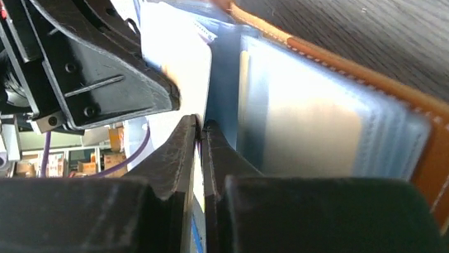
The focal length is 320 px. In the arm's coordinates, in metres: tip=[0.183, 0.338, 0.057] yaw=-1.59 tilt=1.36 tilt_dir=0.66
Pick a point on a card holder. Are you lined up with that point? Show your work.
Card holder: at (440, 172)
Where the gripper would land if lowered vertically: (280, 121)
Error right in the picture: about 0.090 m
Error up in the picture: about -0.002 m
Picture right, in the arm's axes = (cos(yaw), sin(yaw)) = (cos(-1.59), sin(-1.59)) = (-0.019, -1.000)
Picture up, in the arm's axes = (-sin(yaw), cos(yaw)) = (1.000, -0.019)
Move = error right * picture right + error up * picture up = 0.090 * (-0.019, -1.000) + (-0.002) * (1.000, -0.019) = (-0.004, -0.090) m
Goal = tip + move = (0.183, 0.338) + (-0.004, -0.090) = (0.179, 0.248) m
Length of the move = sqrt((-0.004)^2 + (-0.090)^2) = 0.090 m
Lined up (within 0.02 m)? 0.090 >= 0.02, so no
